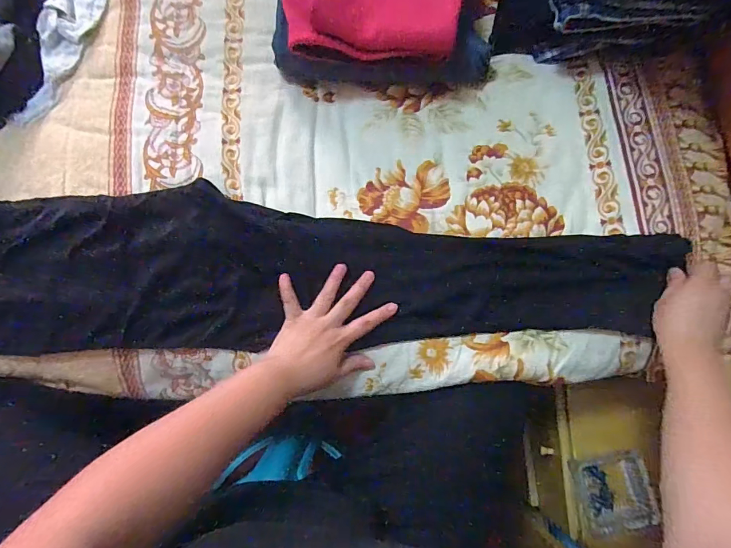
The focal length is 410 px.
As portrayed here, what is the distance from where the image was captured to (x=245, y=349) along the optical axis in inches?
19.67

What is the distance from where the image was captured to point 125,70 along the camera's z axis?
0.55 metres

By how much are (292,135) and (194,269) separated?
8.33 inches

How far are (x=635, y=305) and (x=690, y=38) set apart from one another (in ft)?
1.13

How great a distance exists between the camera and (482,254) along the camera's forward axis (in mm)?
491

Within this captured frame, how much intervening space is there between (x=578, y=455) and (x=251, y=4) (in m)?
0.82

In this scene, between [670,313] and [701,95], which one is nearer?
[670,313]

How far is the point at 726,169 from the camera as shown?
516 millimetres

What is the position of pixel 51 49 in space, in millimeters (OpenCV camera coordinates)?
(-433, -310, 565)

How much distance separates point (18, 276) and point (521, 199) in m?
0.63

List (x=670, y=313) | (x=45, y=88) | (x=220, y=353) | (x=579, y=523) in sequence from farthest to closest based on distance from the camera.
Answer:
(x=579, y=523)
(x=45, y=88)
(x=220, y=353)
(x=670, y=313)

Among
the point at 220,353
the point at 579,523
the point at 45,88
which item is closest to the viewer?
the point at 220,353

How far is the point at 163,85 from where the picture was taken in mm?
544

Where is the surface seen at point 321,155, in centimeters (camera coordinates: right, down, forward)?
(-5.6, -15.3, 53.1)

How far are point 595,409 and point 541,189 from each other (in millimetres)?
366

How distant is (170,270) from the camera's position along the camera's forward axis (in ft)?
1.60

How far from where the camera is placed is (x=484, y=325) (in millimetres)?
480

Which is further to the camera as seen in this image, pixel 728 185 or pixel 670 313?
pixel 728 185

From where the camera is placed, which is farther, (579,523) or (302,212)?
(579,523)

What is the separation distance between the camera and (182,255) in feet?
1.59

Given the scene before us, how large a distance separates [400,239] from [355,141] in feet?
0.47

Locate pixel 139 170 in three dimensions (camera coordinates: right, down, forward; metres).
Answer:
(-0.285, -0.131, 0.518)

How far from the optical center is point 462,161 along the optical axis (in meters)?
0.52
